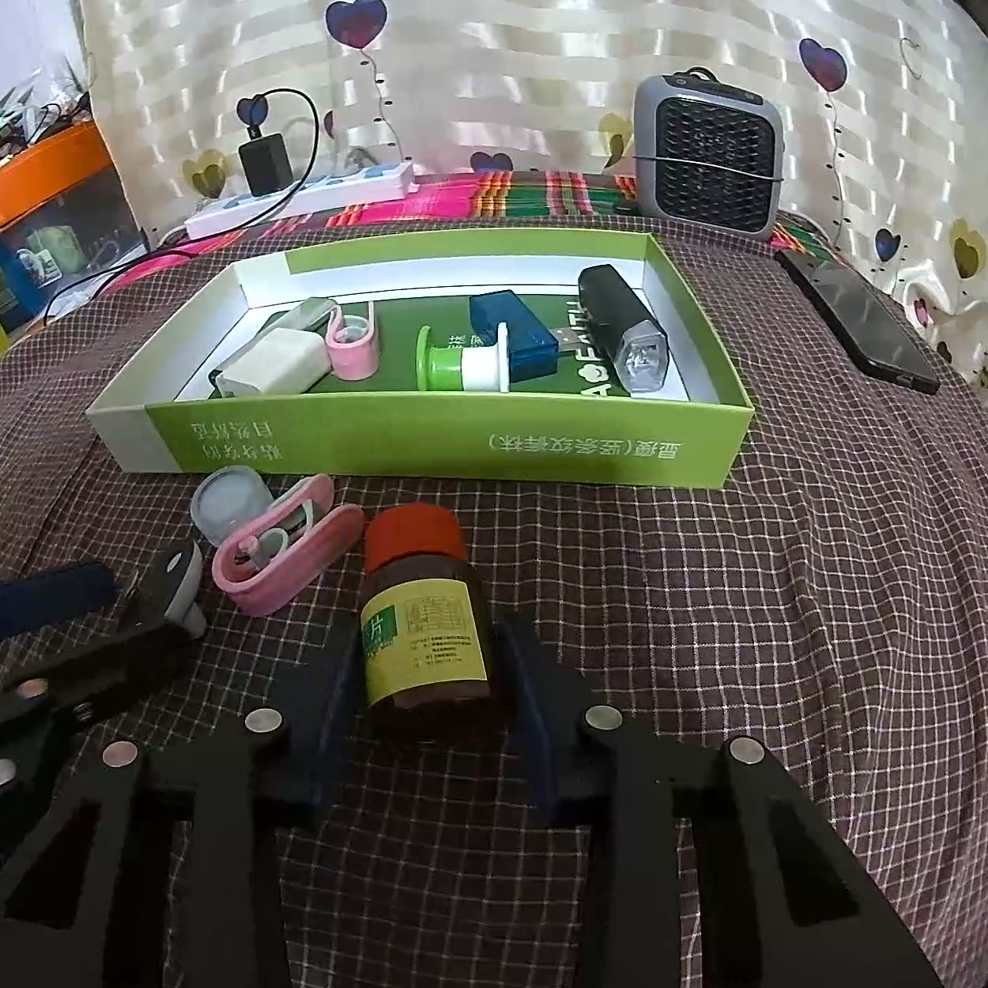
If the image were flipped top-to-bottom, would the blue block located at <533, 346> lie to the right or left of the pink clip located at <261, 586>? right
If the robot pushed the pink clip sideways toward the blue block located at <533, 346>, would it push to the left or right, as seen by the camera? right
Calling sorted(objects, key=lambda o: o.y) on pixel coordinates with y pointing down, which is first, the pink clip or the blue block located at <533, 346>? the blue block
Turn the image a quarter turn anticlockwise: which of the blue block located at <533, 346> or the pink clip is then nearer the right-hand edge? the pink clip
